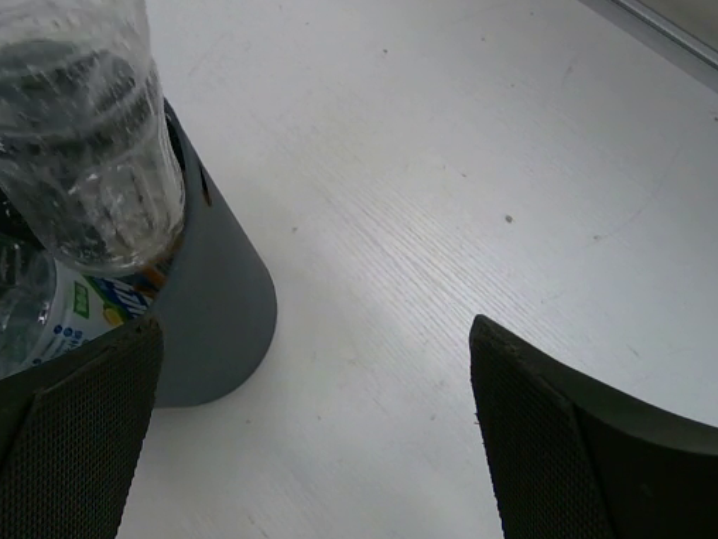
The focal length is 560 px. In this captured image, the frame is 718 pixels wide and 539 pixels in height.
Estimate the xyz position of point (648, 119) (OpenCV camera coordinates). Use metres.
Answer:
(0.259, -0.134, 0.501)

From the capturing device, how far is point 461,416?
44.4cm

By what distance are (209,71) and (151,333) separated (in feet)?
1.57

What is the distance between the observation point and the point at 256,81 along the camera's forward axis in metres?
0.55

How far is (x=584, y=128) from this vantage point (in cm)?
50.4

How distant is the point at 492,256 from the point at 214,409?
269mm

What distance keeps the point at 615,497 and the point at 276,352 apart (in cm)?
41.6

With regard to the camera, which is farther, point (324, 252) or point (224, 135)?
point (224, 135)

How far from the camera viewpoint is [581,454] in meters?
0.08

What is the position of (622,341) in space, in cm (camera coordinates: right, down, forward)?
(21.1, 5.8, 45.1)

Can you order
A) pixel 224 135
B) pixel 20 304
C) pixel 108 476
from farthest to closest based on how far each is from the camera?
pixel 224 135
pixel 20 304
pixel 108 476

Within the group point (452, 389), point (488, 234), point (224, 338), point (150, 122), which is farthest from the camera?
point (488, 234)

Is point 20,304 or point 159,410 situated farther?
point 159,410

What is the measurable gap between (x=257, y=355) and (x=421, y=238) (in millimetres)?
173

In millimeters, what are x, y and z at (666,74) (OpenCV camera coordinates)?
(281, -179, 511)

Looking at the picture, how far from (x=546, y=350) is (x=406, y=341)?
0.11 m

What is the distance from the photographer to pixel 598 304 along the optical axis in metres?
0.46

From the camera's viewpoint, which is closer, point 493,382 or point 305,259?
point 493,382

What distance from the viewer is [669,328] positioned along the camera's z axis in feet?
1.48

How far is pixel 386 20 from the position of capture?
55.4 cm

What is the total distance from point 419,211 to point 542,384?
0.41 metres

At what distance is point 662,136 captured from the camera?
1.625ft

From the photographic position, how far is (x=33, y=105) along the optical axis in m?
0.13
